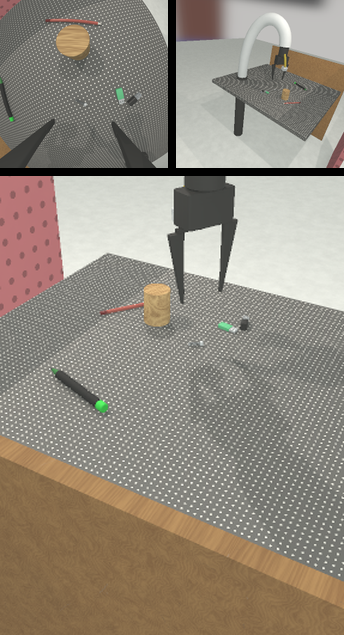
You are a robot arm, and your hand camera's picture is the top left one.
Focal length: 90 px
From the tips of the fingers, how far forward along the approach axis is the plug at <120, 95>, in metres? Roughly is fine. 0.08 m
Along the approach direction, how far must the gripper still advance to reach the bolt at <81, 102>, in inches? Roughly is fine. 3 in
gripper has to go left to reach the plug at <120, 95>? no
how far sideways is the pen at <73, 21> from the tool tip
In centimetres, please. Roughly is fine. left 3 cm
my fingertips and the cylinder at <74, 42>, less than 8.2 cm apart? no
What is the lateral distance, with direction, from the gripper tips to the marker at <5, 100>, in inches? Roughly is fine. left 9 in
